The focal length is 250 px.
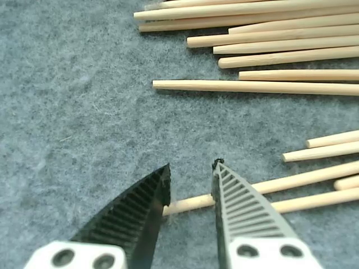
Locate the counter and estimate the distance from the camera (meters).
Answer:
(67, 112), 0.141 meters

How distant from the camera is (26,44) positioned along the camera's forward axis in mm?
147

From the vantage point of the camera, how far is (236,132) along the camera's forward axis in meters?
0.133

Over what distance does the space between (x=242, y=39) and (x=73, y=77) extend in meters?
0.095

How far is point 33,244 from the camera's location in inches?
5.34

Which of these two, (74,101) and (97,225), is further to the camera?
(74,101)

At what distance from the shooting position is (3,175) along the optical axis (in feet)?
0.461

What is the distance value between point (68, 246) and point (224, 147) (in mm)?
87

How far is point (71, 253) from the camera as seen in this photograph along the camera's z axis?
0.228 feet

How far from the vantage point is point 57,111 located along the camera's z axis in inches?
5.58

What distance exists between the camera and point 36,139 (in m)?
0.141

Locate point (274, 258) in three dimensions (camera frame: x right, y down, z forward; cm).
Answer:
(2.6, 3.4, 6.9)

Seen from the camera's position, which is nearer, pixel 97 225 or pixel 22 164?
pixel 97 225

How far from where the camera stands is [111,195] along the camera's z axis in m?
0.135

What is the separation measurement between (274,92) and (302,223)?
0.068 metres

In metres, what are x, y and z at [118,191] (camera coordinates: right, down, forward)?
(-0.032, 0.031, 0.135)

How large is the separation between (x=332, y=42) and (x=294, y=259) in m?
0.112
